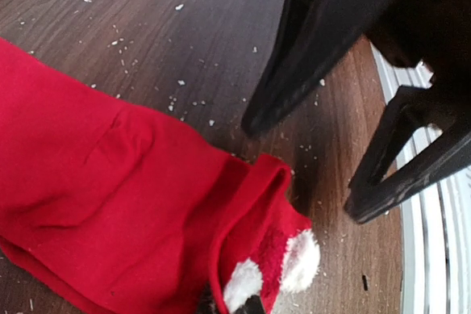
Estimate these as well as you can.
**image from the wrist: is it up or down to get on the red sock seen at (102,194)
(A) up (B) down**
(A) up

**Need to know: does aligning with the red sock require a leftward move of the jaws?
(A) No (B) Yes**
(B) Yes

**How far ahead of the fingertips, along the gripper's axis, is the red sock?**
13 mm

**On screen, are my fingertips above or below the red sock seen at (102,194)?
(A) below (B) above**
(A) below

